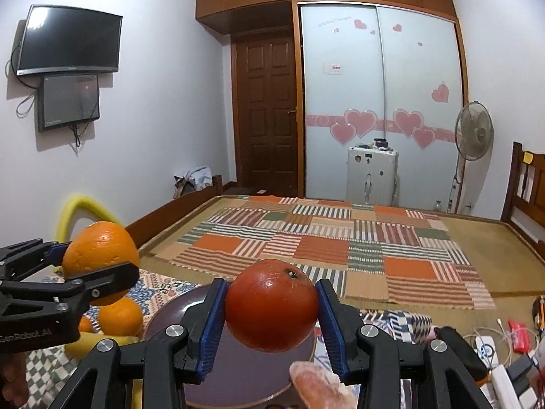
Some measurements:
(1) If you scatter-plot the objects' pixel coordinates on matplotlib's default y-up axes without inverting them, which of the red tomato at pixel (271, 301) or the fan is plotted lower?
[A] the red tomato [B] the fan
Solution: B
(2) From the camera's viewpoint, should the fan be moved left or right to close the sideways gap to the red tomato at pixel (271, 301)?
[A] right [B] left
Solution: B
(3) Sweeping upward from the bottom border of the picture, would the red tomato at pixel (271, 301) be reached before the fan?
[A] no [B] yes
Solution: B
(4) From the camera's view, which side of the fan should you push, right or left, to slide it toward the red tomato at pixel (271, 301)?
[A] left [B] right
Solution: B
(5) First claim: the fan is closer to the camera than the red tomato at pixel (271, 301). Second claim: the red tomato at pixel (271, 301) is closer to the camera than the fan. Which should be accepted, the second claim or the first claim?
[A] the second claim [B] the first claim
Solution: A
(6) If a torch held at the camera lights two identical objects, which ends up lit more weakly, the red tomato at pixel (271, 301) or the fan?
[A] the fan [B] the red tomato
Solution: A
